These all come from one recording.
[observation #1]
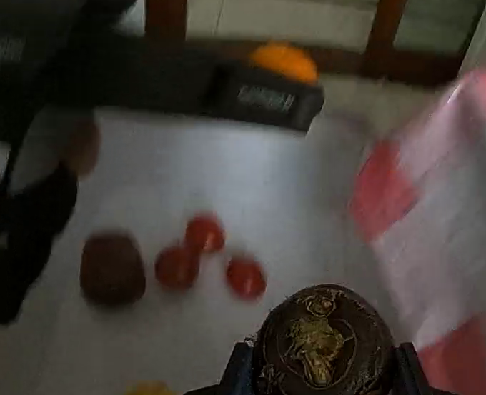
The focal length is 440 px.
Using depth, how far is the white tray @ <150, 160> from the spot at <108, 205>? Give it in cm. 6.3 cm
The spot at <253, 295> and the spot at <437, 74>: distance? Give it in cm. 145.2 cm
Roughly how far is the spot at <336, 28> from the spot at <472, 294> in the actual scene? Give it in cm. 183.6 cm
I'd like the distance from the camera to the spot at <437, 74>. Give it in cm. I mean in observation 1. 149.7 cm
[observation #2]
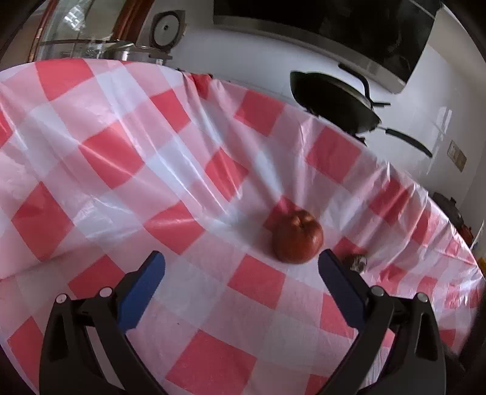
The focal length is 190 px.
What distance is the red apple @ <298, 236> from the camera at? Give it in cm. 20.4 cm
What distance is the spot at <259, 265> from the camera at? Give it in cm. 21.2 cm
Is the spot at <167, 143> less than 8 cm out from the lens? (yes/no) no
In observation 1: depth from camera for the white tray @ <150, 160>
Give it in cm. 40.7 cm
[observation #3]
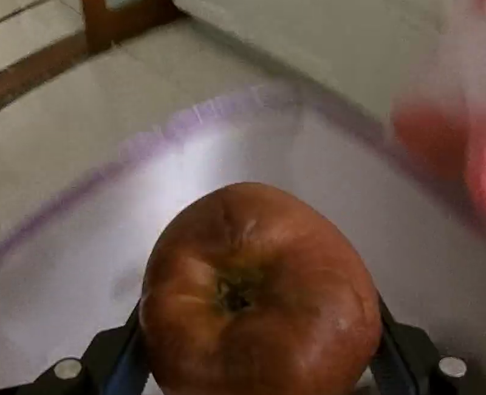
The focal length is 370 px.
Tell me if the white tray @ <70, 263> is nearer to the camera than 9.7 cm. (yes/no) no
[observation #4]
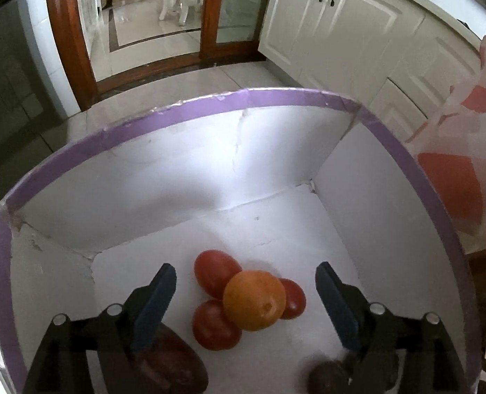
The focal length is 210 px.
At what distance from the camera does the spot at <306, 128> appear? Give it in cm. 14.8 cm
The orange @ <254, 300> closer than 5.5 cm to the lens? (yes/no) no
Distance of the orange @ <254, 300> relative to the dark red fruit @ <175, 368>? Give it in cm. 7.0 cm
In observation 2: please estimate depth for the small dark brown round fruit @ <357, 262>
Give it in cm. 23.0 cm
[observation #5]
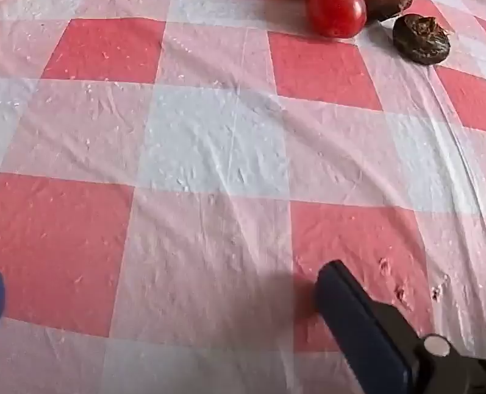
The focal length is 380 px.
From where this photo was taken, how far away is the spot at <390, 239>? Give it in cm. 14.0 cm
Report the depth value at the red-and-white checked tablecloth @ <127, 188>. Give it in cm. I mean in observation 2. 16.0 cm
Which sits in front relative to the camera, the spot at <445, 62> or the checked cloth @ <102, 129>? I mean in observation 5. the checked cloth @ <102, 129>
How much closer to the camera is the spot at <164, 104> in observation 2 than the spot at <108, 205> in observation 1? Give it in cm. 22.6 cm
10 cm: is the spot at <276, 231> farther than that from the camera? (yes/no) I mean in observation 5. yes
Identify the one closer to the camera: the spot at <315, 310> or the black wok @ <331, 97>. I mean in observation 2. the spot at <315, 310>
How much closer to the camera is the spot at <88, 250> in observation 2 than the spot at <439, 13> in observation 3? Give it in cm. 52.4 cm
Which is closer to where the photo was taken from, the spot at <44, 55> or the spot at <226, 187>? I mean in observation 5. the spot at <226, 187>
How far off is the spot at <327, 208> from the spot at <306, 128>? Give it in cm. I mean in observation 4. 9.9 cm
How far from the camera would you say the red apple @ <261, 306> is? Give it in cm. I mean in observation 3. 7.1 cm
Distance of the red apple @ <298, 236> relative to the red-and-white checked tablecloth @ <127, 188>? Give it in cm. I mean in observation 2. 18.9 cm
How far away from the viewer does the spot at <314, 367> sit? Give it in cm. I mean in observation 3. 6.3 cm
